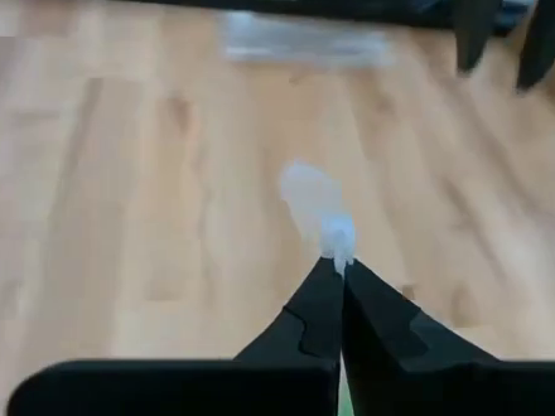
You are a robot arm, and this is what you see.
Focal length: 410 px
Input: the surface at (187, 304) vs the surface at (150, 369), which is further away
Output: surface at (187, 304)
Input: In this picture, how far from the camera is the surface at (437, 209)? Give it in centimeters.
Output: 30
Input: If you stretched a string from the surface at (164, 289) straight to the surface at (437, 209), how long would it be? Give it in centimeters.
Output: 20
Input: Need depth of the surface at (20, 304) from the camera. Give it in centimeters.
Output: 22
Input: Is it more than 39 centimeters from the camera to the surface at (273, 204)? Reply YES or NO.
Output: NO
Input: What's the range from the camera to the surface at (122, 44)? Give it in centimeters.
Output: 37
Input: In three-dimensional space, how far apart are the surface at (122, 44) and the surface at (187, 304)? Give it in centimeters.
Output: 26
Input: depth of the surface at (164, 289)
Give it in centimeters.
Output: 24
